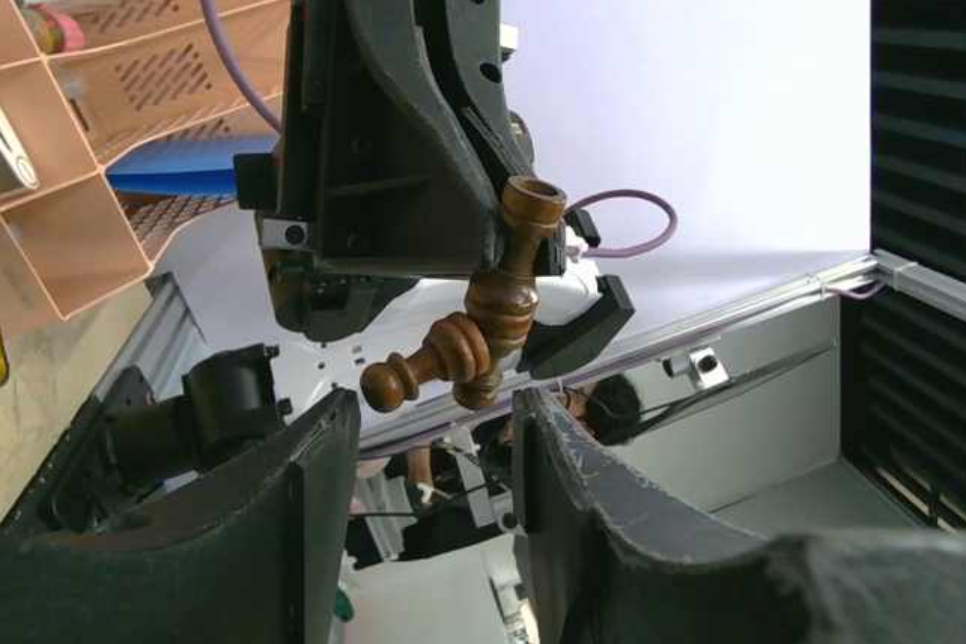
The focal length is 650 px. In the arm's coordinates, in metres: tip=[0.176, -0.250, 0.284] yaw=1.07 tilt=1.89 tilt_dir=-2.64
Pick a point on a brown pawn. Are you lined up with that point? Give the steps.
Brown pawn: pixel (452, 357)
Where the gripper would land if lowered straight down: (443, 401)
Error right in the picture ≈ -0.008 m
Error up in the picture ≈ -0.006 m (measured in the arm's xy plane; from this camera angle, the point appears above the landing spot)
Picture right, in the arm's axes = (cos(yaw), sin(yaw)) = (cos(1.07), sin(1.07)) = (0.480, 0.877)
Picture up, in the arm's axes = (-sin(yaw), cos(yaw)) = (-0.877, 0.480)
Move = error right × picture right + error up × picture up = -0.008 × (0.480, 0.877) + (-0.006) × (-0.877, 0.480) = (0.001, -0.010) m
New position = tip + move = (0.176, -0.250) + (0.001, -0.010) = (0.177, -0.260) m
Length of the move = √(0.001² + (-0.010)²) = 0.010 m
Lined up (within 0.02 m)? 0.010 < 0.02, so yes
